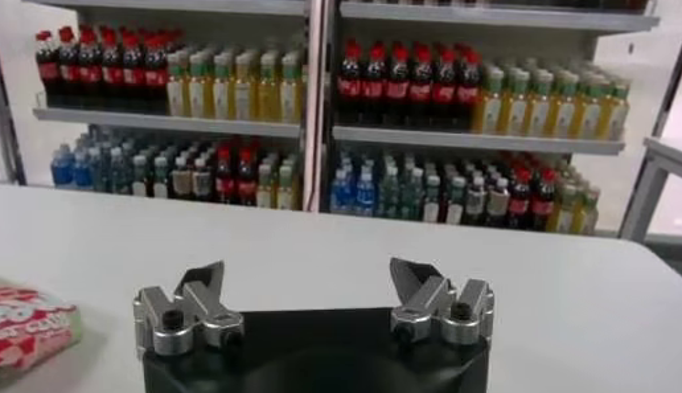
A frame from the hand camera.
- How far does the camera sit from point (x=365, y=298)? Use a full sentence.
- The z-distance from the camera to point (x=365, y=298) is 0.44 m.
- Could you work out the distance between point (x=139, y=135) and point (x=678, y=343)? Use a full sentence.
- distance from point (x=139, y=135) to point (x=678, y=343) is roughly 1.66 m
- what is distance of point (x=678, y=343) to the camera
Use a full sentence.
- The depth at point (x=678, y=343) is 0.41 m.
